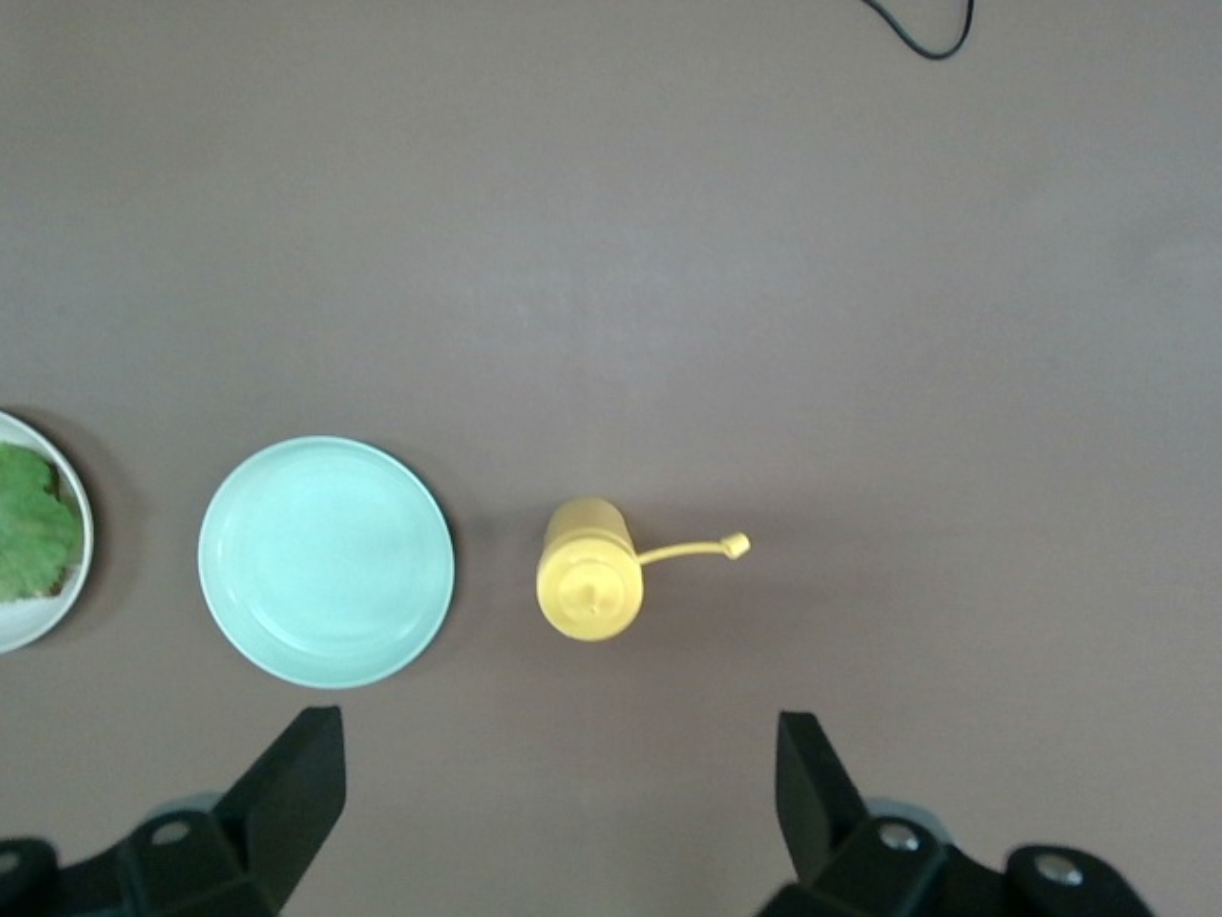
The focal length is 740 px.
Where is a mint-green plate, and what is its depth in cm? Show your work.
Position in the image: (325, 539)
Edges: (199, 561), (453, 561)
Span in pixels = 453 - 199 = 254 px
Physical span: about 19.8 cm
Depth = focal length * physical span / span in pixels = 740 * 19.8 / 254 = 57.7 cm
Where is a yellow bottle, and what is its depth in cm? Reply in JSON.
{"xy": [587, 583], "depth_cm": 41.9}
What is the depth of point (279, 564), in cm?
58.7
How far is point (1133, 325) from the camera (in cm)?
58.0
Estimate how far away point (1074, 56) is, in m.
0.558
